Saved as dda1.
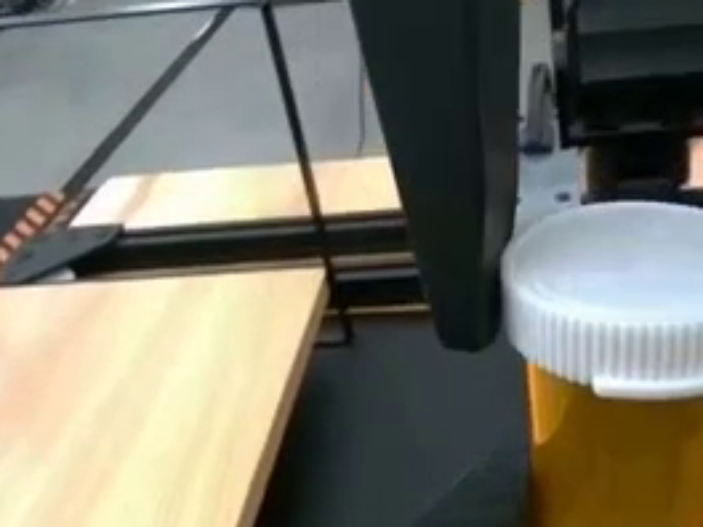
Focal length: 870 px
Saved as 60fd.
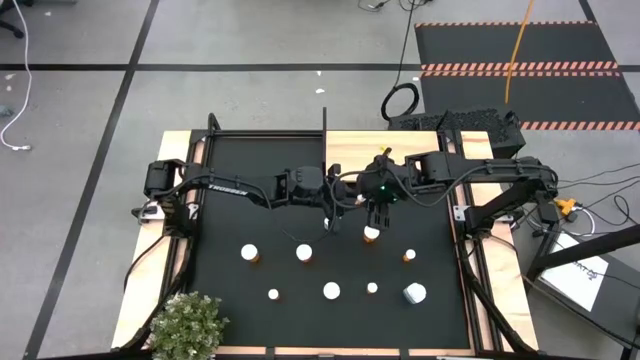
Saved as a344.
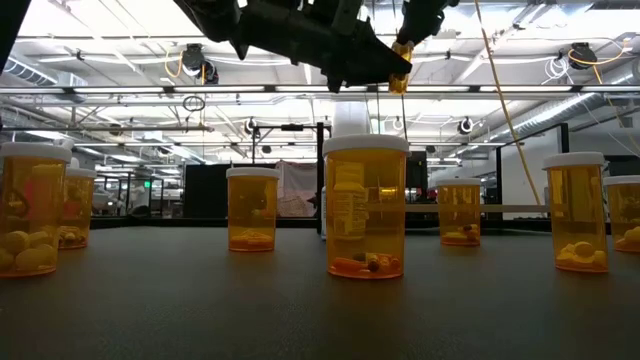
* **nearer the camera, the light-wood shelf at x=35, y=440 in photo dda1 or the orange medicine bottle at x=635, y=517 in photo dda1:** the orange medicine bottle
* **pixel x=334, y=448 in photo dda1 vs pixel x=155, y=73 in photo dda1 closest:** pixel x=334, y=448 in photo dda1
